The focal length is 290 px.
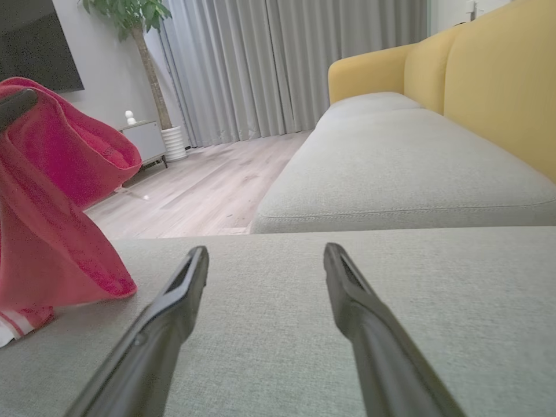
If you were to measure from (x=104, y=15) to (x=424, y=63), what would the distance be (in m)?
2.96

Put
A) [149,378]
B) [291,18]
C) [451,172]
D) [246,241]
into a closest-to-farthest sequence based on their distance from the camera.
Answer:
[149,378] → [246,241] → [451,172] → [291,18]

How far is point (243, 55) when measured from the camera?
3.45 meters

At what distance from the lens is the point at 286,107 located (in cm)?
358.4

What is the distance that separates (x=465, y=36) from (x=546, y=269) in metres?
1.19

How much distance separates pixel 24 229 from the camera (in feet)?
0.73

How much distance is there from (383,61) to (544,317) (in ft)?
8.56

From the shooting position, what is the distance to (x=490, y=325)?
196mm

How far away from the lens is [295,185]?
644mm

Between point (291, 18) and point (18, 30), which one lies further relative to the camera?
point (291, 18)

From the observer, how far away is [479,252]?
284 millimetres

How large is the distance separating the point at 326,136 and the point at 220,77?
302.2 cm

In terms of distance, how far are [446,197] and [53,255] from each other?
21.57 inches

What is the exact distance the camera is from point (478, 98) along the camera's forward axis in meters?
0.93

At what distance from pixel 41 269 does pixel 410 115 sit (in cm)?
124.7

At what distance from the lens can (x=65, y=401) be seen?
189mm

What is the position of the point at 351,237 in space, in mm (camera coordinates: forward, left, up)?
(353, -90, -36)

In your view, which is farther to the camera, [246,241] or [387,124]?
[387,124]

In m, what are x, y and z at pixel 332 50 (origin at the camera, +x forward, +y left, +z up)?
(3.238, -0.579, 1.702)

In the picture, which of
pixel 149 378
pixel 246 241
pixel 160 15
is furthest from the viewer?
pixel 160 15

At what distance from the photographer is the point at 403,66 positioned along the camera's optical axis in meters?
2.35

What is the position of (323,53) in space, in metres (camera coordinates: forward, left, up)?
(3.269, -0.491, 1.683)

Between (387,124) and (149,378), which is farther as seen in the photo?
(387,124)
